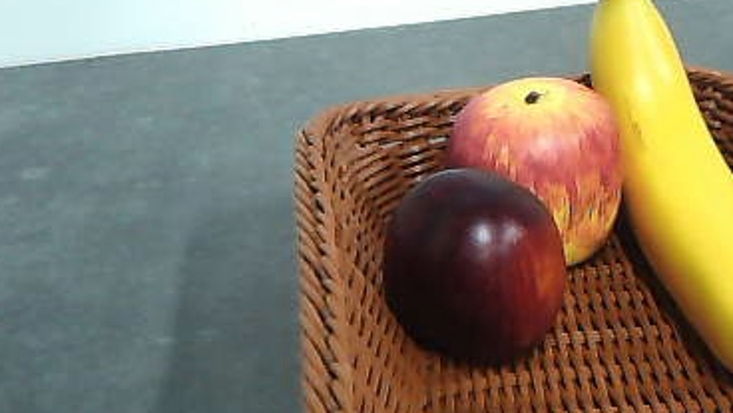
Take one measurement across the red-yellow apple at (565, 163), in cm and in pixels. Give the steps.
Actual size: about 7.1 cm
Edge pixels: (482, 91), (619, 210)
Apparent size = sqrt((619 - 482)^2 + (210 - 91)^2) = 181 px
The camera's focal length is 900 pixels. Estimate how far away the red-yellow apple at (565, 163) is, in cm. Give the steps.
Distance = focal length * actual size / apparent size = 900 * 7.1 / 181 = 35.3 cm
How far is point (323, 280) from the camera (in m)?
0.28
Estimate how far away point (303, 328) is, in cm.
26.5
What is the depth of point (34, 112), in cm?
61.7
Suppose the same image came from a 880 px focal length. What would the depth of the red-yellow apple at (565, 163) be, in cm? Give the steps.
Distance = focal length * actual size / apparent size = 880 * 7.1 / 181 = 34.5 cm
